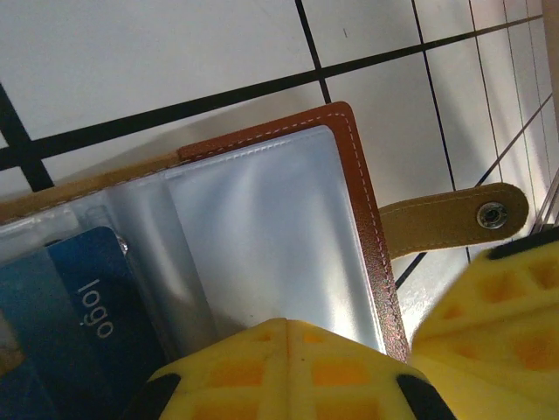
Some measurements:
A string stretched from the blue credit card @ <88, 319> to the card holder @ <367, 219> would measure 8.3 cm.
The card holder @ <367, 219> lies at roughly 11.3 cm from the camera.
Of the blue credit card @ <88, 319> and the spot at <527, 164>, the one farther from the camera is the spot at <527, 164>.
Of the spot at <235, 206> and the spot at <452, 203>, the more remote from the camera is the spot at <452, 203>.
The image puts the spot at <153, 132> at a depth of 8.5 cm.
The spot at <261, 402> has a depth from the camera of 5.7 cm.
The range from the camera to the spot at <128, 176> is 7.5 cm.
